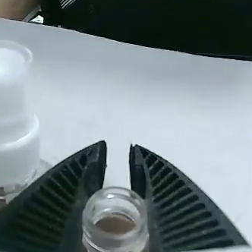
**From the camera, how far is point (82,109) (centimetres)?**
32.4

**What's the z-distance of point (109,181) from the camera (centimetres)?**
26.0

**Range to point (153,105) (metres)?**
0.334

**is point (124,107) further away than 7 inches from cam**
yes

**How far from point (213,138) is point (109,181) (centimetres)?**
10.4

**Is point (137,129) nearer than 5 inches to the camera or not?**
no

